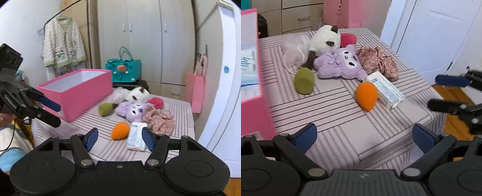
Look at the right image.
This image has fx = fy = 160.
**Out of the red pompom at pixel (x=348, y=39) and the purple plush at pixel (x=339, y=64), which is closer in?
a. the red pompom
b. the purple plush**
b.

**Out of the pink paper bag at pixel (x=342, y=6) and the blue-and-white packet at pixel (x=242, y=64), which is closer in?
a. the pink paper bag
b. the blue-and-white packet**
b.

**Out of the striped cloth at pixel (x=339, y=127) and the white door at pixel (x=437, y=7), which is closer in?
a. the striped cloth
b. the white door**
a.

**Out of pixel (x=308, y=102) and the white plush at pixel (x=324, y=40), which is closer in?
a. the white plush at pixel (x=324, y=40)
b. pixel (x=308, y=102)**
b.

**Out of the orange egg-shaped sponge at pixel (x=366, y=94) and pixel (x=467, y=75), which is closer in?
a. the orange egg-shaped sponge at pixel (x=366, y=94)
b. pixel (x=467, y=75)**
b.

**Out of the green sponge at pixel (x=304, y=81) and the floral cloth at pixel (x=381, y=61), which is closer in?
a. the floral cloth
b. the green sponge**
b.

